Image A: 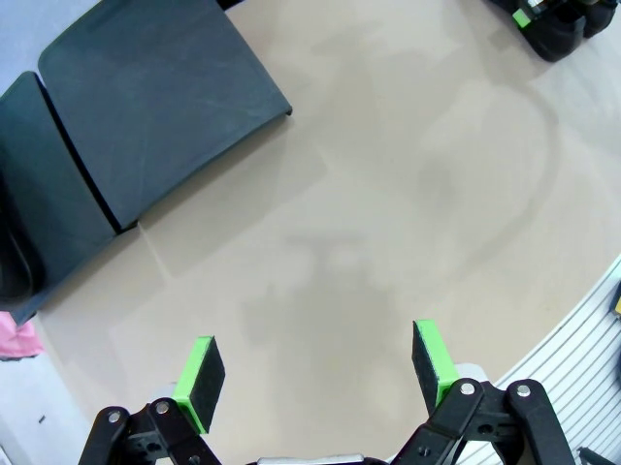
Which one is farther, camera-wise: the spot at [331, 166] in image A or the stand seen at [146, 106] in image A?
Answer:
the spot at [331, 166] in image A
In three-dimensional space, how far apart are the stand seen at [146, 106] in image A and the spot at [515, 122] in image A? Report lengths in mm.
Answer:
438 mm
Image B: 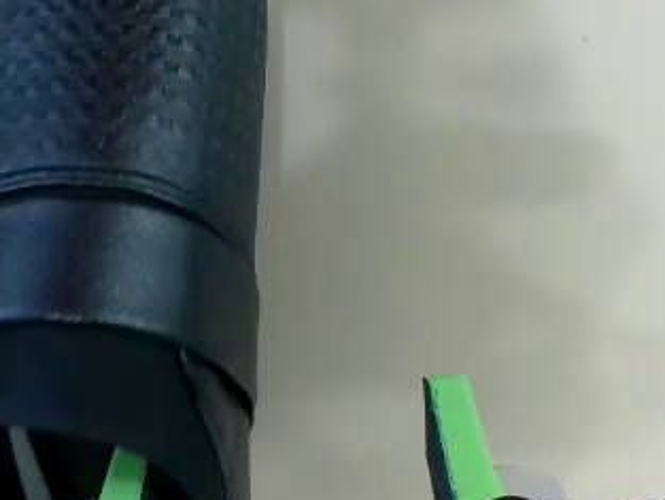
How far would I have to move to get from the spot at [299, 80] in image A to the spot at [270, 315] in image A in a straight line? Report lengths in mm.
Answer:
277 mm
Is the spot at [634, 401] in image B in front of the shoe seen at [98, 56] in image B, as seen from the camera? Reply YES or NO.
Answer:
NO
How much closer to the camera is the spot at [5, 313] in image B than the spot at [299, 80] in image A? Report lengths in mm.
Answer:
278 mm
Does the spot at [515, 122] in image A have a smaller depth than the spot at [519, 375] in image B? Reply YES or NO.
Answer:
NO
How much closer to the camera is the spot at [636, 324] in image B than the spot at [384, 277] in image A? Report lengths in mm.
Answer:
141 mm
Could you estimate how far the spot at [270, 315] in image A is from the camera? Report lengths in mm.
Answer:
379 mm
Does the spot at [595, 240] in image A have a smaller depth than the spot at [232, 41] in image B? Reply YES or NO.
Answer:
NO
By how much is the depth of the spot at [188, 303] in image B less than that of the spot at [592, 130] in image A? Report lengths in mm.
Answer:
248 mm
